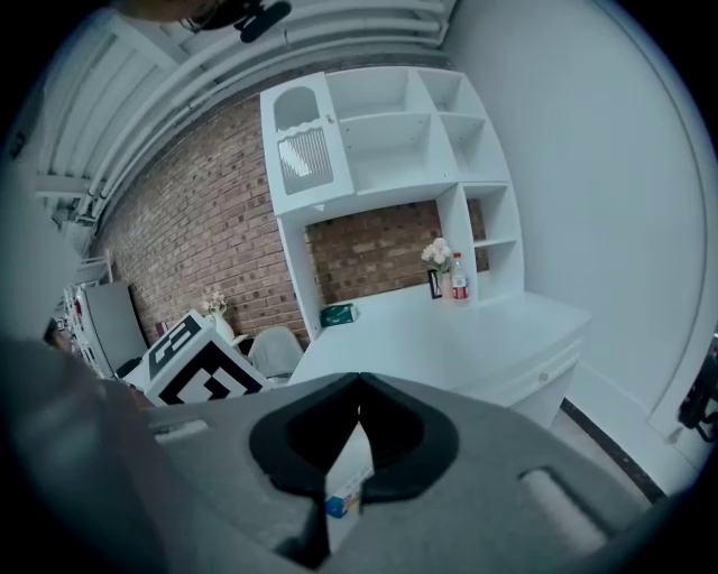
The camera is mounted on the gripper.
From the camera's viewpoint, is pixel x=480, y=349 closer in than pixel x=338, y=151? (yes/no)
yes

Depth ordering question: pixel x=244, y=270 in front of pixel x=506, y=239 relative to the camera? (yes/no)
no

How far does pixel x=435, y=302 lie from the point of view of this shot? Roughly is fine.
0.82 metres

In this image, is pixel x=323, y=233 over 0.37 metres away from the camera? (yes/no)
yes

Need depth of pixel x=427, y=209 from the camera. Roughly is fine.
0.87 metres

